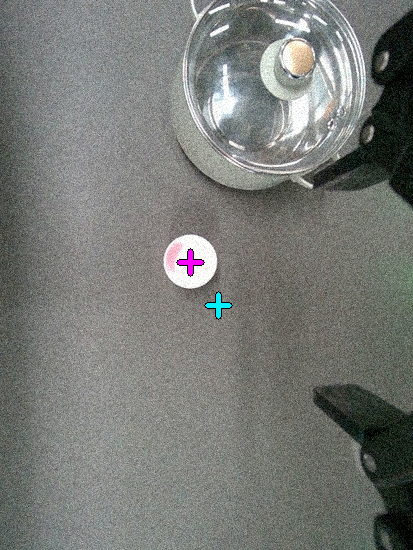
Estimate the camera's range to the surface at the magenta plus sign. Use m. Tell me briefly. Roughly 0.506 m.
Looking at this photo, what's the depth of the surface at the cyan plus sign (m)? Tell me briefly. Looks like 0.575 m.
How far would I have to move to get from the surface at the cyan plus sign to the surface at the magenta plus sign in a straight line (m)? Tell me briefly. They're about 0.109 m apart.
